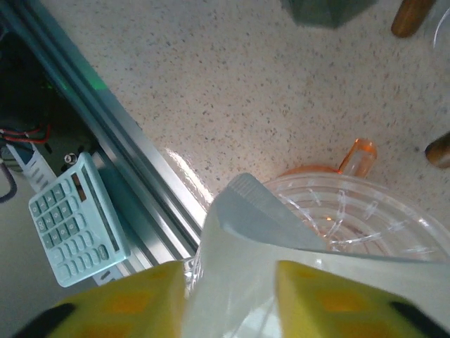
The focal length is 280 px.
How much should the hand move up or down, in its own frame, to line up with the wooden handle located at (405, 21)?
Answer:
8.3 cm up
Determine whether the wooden handle located at (405, 21) is positioned to the right of the gripper in the frame. (Y/N)
Answer:
Y
I need the approach-axis distance from the fingertips to the wooden handle located at (405, 21).
Answer:
15.9 cm
